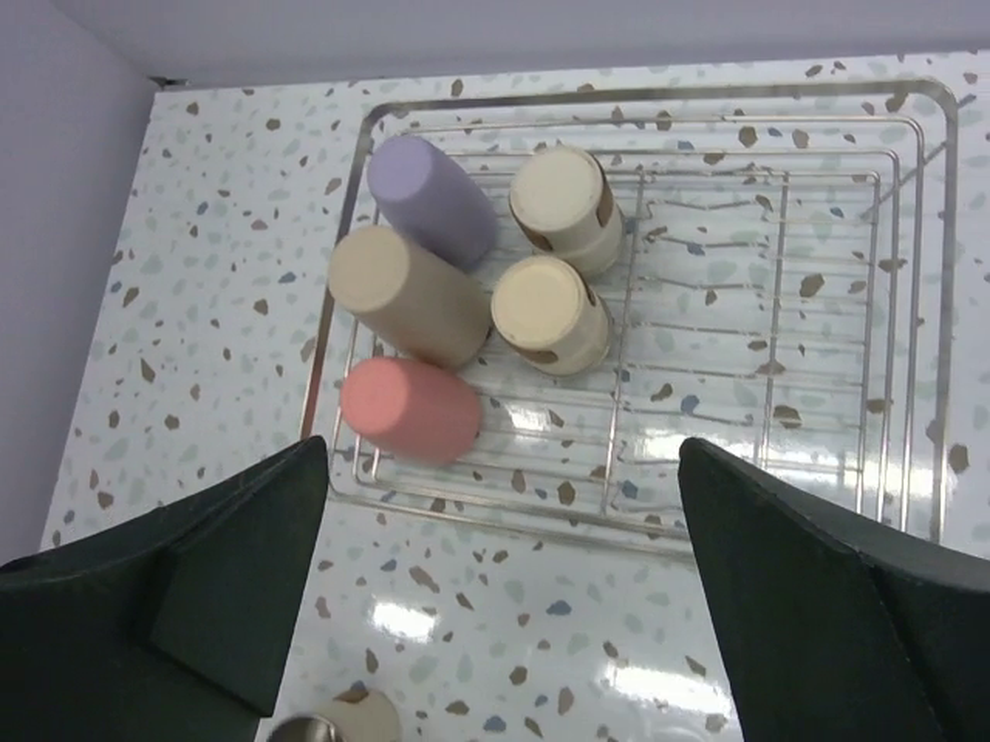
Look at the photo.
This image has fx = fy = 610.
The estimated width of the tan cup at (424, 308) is 68 mm.
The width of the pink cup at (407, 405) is 65 mm.
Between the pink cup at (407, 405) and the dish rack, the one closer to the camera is the pink cup.
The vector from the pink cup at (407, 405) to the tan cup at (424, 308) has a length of 69 mm.
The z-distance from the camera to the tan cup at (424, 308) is 415 mm.
